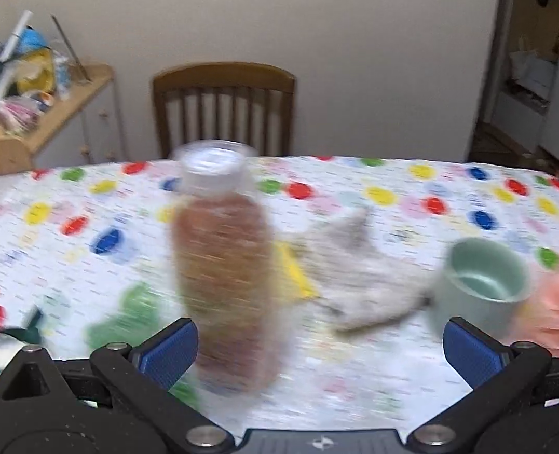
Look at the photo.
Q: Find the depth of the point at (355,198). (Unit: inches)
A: 20.0 inches
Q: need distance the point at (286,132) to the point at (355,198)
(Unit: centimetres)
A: 66.8 centimetres
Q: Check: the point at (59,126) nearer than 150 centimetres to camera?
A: Yep
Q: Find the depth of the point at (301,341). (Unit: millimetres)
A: 322 millimetres
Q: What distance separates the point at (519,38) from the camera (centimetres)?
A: 230.0 centimetres
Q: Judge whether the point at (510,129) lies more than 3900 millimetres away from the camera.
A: Nope
